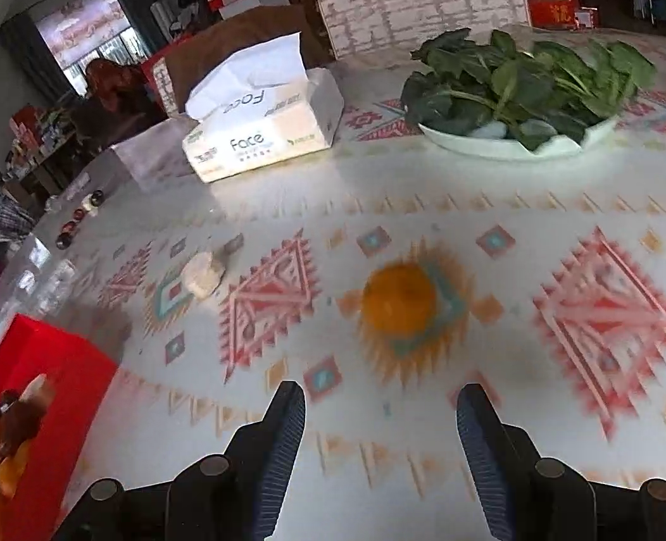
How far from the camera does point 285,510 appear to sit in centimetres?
13.6

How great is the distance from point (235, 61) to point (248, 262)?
7.46 inches

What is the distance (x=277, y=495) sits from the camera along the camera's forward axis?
79 millimetres

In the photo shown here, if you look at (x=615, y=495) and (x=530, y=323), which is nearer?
(x=615, y=495)

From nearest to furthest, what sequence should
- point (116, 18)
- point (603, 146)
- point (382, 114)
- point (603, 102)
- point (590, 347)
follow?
point (590, 347) < point (603, 102) < point (603, 146) < point (382, 114) < point (116, 18)

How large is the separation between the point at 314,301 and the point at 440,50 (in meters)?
0.214

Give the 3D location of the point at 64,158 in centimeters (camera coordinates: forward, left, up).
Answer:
(297.5, 260.5, 109.0)

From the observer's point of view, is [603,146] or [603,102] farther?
[603,146]

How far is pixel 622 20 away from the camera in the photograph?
77.08 inches

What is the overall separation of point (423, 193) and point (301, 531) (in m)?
0.196

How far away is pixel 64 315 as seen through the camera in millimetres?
336

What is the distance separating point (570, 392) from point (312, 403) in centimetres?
10.9

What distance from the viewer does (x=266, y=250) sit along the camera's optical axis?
0.836ft

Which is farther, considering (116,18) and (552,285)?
(116,18)

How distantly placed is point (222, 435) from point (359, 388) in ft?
0.237

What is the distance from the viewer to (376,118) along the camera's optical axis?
1.085 feet

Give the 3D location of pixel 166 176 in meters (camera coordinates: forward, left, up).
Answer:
(0.454, 0.214, 0.120)

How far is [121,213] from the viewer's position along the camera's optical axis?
44.1 cm

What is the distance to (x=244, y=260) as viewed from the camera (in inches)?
10.15

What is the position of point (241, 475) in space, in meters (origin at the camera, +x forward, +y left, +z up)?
(0.074, 0.021, -0.044)

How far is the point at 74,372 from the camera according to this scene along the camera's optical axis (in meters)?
0.206

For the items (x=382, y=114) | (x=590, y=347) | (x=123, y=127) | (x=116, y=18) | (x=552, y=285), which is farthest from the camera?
(x=116, y=18)

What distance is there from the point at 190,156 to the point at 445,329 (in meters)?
0.285
